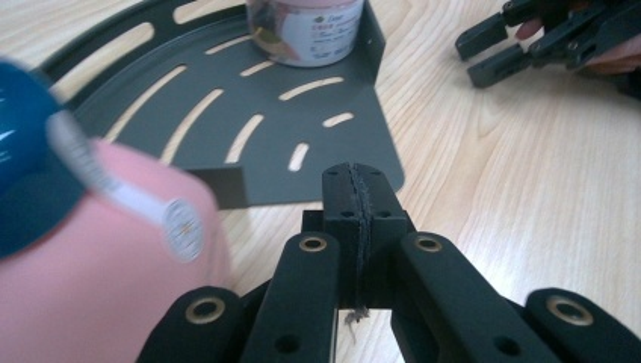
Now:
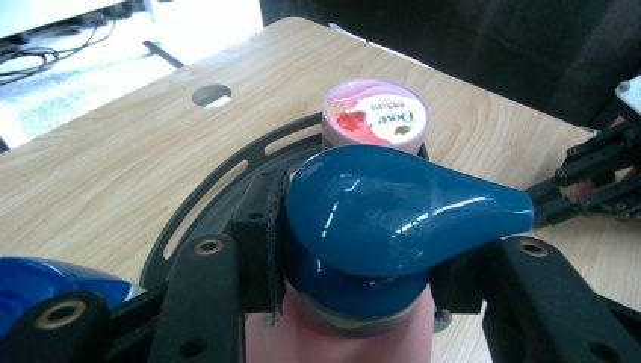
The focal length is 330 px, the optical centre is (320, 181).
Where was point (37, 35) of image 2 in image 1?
out of view
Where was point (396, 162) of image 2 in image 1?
moved
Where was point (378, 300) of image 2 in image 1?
moved
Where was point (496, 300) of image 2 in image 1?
on the gripper
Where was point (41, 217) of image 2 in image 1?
out of view
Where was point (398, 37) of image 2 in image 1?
out of view
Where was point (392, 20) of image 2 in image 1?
out of view
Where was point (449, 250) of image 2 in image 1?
moved
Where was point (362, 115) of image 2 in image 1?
out of view
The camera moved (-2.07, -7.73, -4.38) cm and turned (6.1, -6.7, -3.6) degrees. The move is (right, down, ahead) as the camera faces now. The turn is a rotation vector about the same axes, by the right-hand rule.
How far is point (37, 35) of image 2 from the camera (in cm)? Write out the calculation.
In image 1: out of view, so can't triangulate
Depth ≈ 170.6 cm
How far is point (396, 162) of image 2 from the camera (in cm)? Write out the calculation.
In image 1: it moved, so can't triangulate
Depth ≈ 8.3 cm
